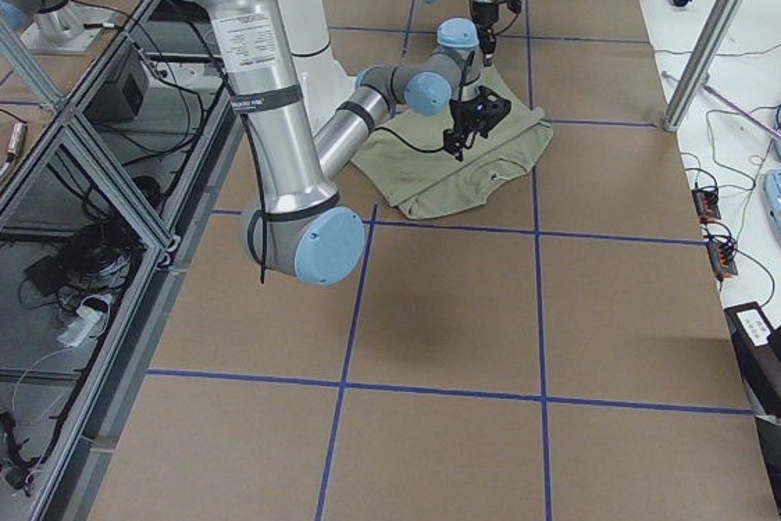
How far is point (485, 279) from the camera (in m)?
1.154
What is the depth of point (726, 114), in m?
1.632
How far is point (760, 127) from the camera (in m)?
1.571
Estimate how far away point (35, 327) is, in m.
1.875
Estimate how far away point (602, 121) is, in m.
1.456
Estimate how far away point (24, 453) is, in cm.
162.6
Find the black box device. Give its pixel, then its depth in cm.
(124, 93), 243.0 cm
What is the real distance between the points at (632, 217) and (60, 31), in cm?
189.2
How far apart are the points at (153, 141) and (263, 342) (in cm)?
181.6
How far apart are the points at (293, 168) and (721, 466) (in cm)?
90.4
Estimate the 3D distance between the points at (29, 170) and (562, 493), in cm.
159.3
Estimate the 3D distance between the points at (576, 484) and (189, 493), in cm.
68.5
